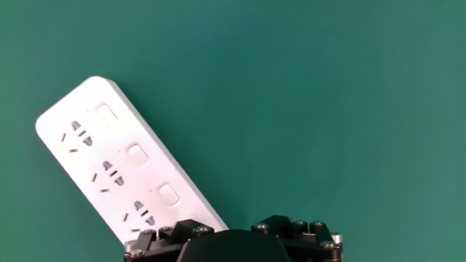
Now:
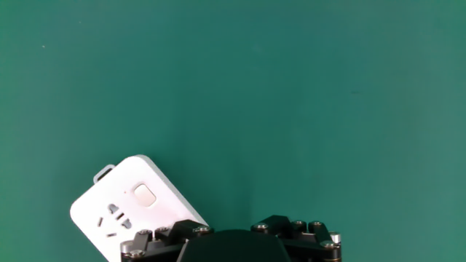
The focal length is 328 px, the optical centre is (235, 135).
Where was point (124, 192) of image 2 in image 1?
[87, 110]
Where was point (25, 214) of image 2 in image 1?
out of view
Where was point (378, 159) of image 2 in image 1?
[339, 99]
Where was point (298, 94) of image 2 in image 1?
[264, 31]
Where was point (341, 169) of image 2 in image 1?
[302, 106]
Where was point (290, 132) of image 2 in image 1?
[254, 67]
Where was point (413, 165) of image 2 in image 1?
[375, 106]
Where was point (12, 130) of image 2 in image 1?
out of view
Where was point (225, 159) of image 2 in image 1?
[189, 91]
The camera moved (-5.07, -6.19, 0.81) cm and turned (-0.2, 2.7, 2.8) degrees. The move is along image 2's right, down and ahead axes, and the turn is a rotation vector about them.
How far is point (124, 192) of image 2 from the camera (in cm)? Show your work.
Match in image 1: (87, 110)
Lens distortion: small
Without the rotation = (87, 110) rotated by (0.2, -2.7, -2.8) degrees = (67, 116)
Parallax in y = 116 - 192 = -76 px
Pixels from centre = 116 - 135 = -19 px
Depth = (focal length · move down - pixels from centre · move ahead) / parallax = (328 · (-6.19) - (-19) · 0.81) / (-76) = (-2030.32 - (-15.39)) / (-76) = -2014.93 / (-76) = 26.5 cm
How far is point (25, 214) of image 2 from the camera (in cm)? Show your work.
Match in image 1: out of view, so can't triangulate
Depth by eye ≈ 28.7 cm
